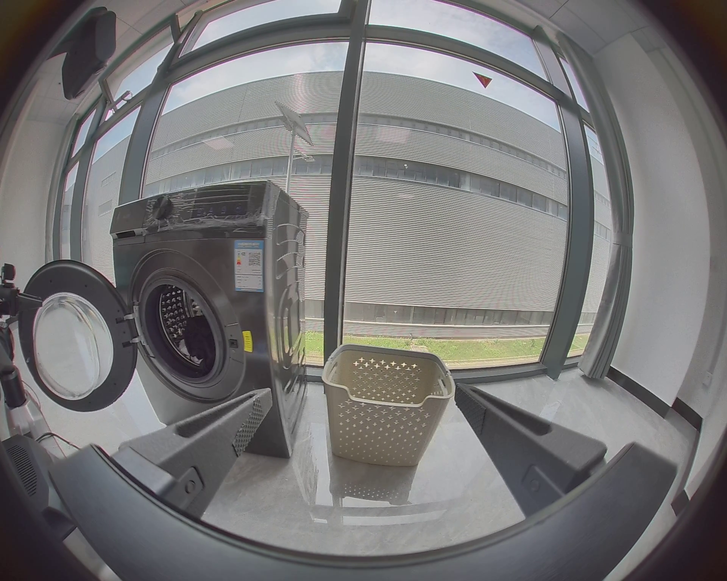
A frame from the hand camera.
Query: Is the gap between the camera and the spot at pixel (487, 372) smaller than 20 inches? Reply YES or NO.
Result: NO.
Query: depth from camera for the spot at pixel (406, 222)
Give it in inches. A rough figure will do. Just the number.
Result: 35
Query: Estimate the true distance between the spot at pixel (487, 372) and the spot at pixel (406, 222). Give it in inches. A rough figure will do. Just the number.
Result: 40
Query: What's the depth to the spot at pixel (213, 401) (inches)? A rough figure will do. Just the number.
Result: 18
Query: What distance separates the spot at pixel (209, 199) from the camera (inches)? A rough figure will do. Just the number.
Result: 14
Query: For my depth test, please say which of the spot at pixel (391, 136) and the spot at pixel (321, 462) is the farther object.
Result: spot at pixel (391, 136)
Query: I'd like the distance from the camera to the spot at pixel (423, 313). Give it in inches. A rough figure will do. Just the number.
Result: 39
Query: Based on this photo, what's the distance between the spot at pixel (321, 462) and the spot at pixel (423, 313) (inches)? A rough figure will do. Just the number.
Result: 32
